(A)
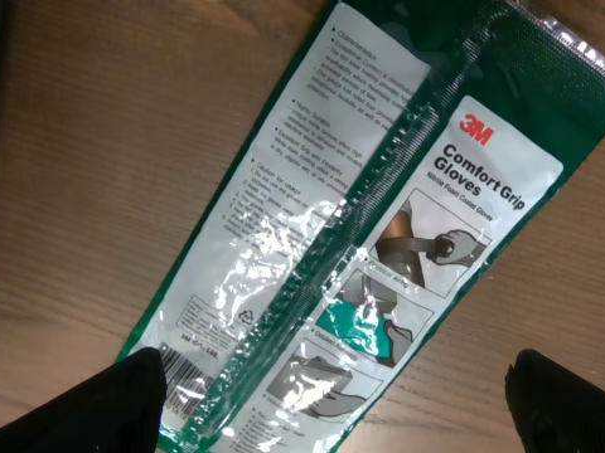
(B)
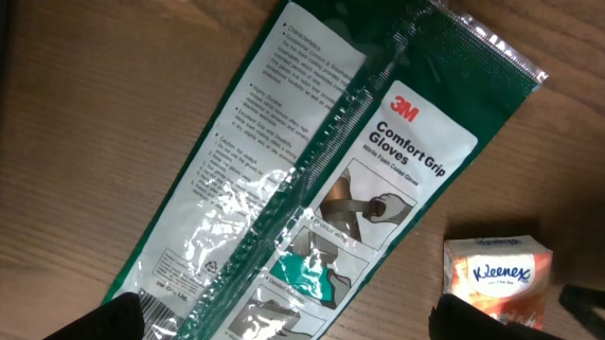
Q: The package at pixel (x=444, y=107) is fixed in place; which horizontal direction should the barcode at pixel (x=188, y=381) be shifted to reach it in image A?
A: right
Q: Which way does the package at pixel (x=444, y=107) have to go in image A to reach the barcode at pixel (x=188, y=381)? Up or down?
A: down
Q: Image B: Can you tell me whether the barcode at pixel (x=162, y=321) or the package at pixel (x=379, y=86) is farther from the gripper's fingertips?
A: barcode
